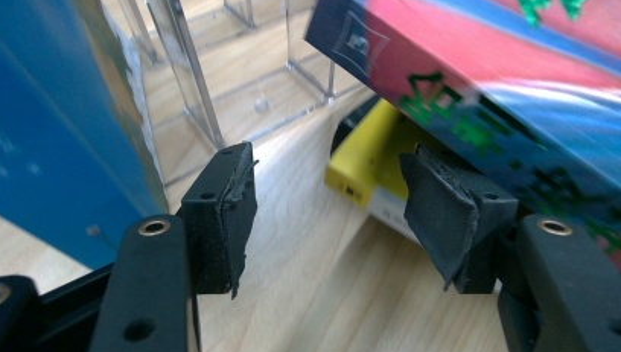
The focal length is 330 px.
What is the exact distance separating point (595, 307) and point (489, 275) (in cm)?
2.9

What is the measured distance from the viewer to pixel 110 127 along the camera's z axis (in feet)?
0.40

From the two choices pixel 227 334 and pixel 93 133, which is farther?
pixel 227 334

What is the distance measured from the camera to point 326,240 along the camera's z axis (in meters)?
0.17

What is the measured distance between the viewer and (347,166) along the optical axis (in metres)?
0.13

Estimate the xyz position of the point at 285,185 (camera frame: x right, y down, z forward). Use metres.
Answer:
(-0.014, 0.005, 0.186)

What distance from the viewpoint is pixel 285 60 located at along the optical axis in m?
0.25

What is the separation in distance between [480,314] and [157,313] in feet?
0.48

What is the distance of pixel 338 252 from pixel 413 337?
0.163 feet

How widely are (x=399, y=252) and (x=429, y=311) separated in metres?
0.03

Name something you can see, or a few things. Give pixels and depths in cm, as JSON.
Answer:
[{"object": "blue cover", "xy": [57, 131], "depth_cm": 8.3}]

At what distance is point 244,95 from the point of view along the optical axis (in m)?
0.23

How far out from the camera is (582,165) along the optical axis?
7.5 cm

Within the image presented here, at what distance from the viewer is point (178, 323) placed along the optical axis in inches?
1.95

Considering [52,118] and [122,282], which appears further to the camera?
[52,118]

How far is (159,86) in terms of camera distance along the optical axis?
227mm

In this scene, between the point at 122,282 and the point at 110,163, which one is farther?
the point at 110,163

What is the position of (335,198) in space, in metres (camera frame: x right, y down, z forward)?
(0.014, 0.013, 0.182)
